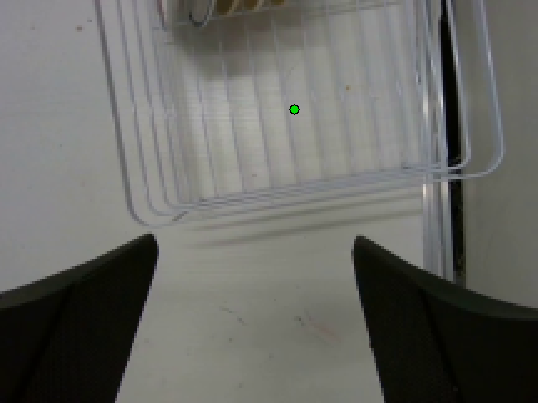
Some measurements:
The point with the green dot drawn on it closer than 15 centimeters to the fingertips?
No
